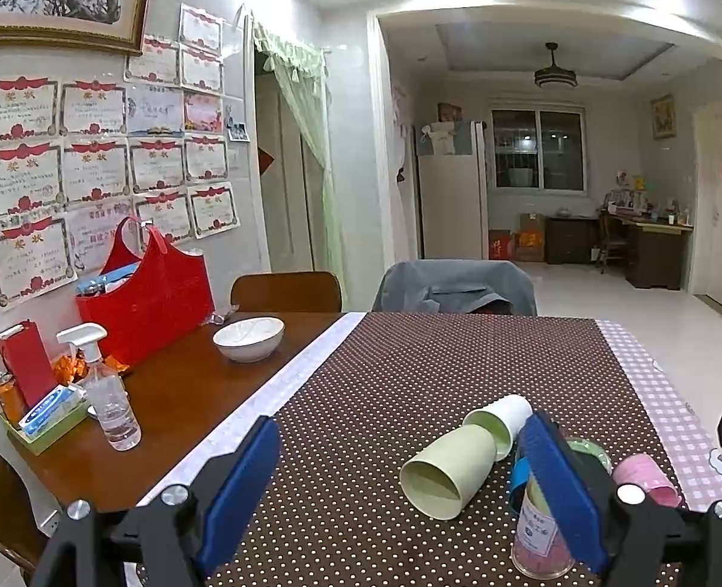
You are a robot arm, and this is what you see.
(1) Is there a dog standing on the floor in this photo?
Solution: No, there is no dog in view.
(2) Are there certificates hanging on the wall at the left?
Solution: Yes, several certificates are hanging on the left wall.
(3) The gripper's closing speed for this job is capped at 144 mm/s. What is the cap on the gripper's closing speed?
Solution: The closing speed is capped at 144 mm/s.
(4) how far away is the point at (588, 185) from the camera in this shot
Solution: Around 424.0 cm.
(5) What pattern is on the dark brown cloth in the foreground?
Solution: Small white polka dots
